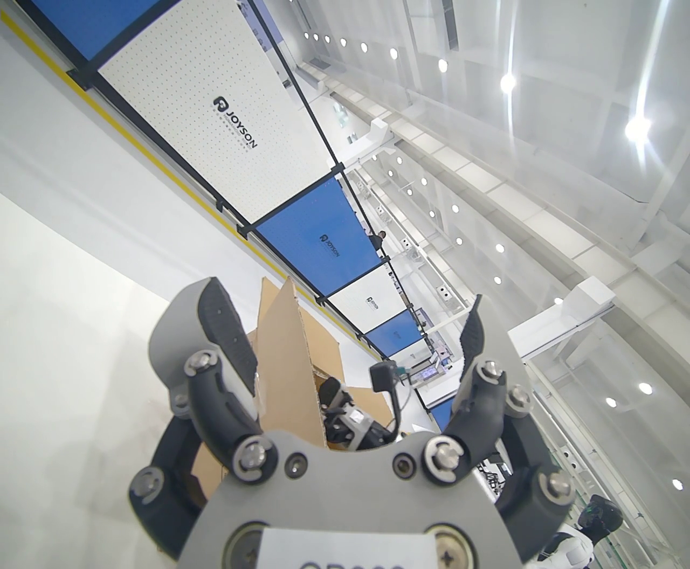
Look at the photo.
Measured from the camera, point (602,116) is 533.1cm away.
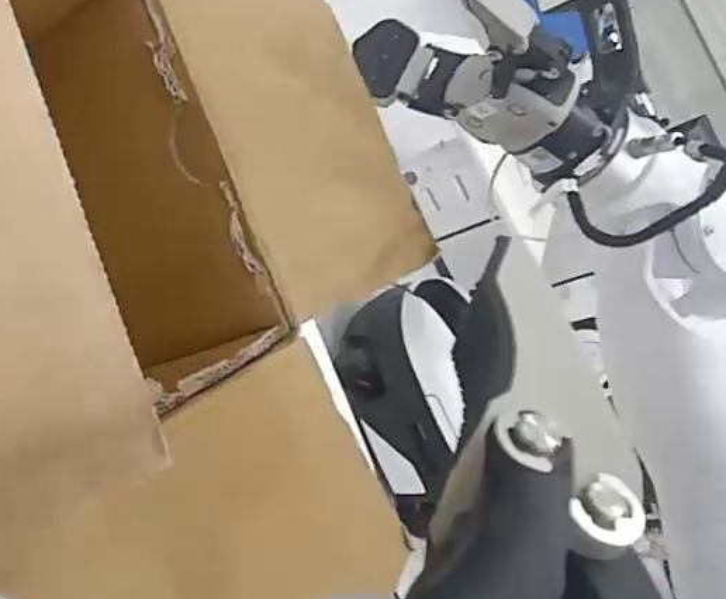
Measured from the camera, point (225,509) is 26.7cm away.
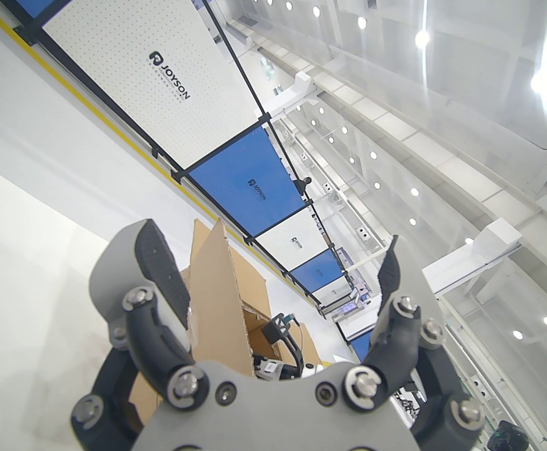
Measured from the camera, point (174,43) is 176.7cm away.
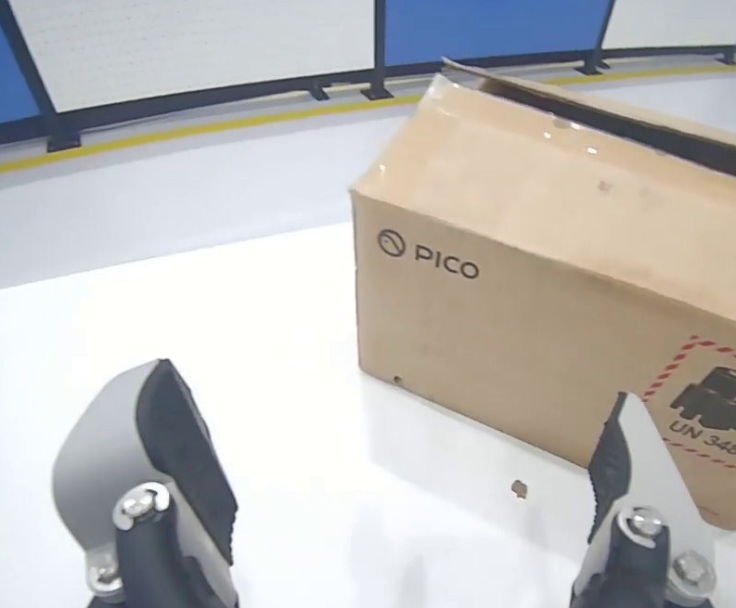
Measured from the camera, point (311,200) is 177.6cm away.
